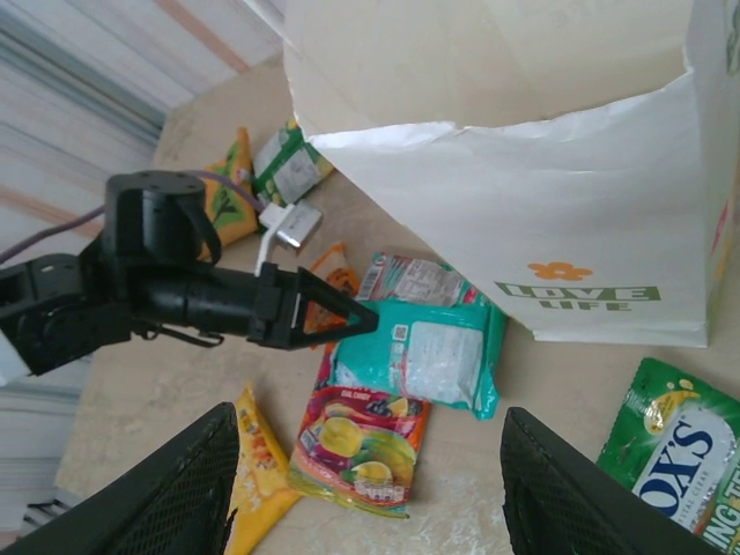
Operator: Which sits further from the lens, the point at x=431, y=472 or the point at x=396, y=74?
Robot: point at x=431, y=472
Operator: What's the z-distance of the point at x=217, y=380 from the camera, in inches? Round it.
Robot: 22
Operator: I'm wondering how far the point at x=532, y=503 is from the point at x=128, y=143. Measure in inches. Round it.
Robot: 41
Operator: Need the farther of the point at x=532, y=503 and the point at x=39, y=335 from the camera.
Robot: point at x=39, y=335
